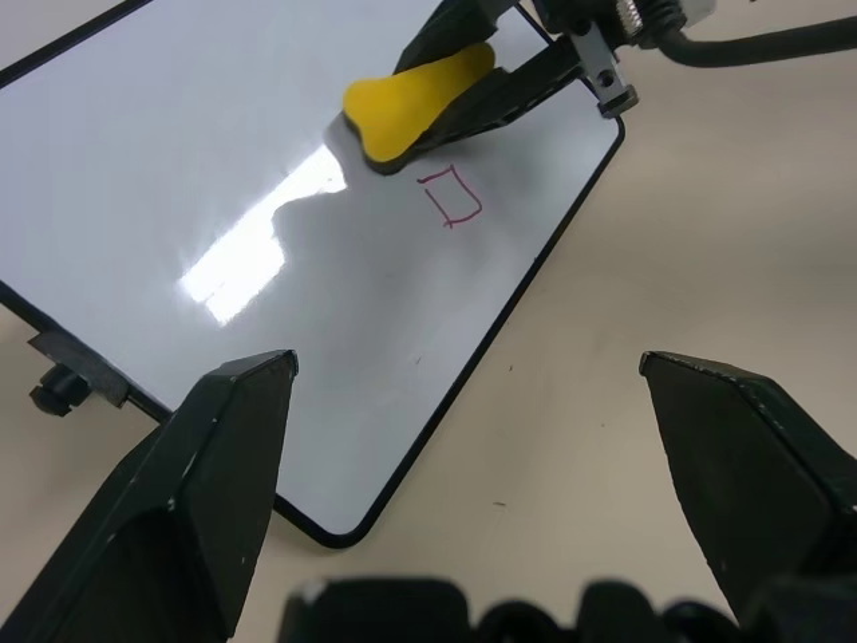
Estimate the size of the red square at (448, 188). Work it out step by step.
Real span ≈ 2.5 cm
Endpoints: (438, 171), (466, 219)
Span in pixels = √((466 − 438)² + (219 − 171)²) = 56 px
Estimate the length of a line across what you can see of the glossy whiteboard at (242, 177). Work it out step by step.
Real span ≈ 18.8 cm
Endpoints: (56, 56), (492, 340)
Span in pixels = √((492 − 56)² + (340 − 56)²) = 520 px
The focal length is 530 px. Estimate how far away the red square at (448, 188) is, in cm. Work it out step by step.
Distance from the camera = focal length × real span ÷ span in pixels = 530 × 2.5 ÷ 56 = 23.7 cm
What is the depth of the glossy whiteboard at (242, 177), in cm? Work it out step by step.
Distance from the camera = focal length × real span ÷ span in pixels = 530 × 18.8 ÷ 520 = 19.2 cm
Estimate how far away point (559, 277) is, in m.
0.257
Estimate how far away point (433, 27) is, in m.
0.197
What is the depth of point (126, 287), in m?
0.166
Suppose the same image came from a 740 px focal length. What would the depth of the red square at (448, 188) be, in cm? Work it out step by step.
Distance from the camera = focal length × real span ÷ span in pixels = 740 × 2.5 ÷ 56 = 33.0 cm
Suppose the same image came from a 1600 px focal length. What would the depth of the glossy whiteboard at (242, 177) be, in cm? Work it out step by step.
Distance from the camera = focal length × real span ÷ span in pixels = 1600 × 18.8 ÷ 520 = 57.8 cm
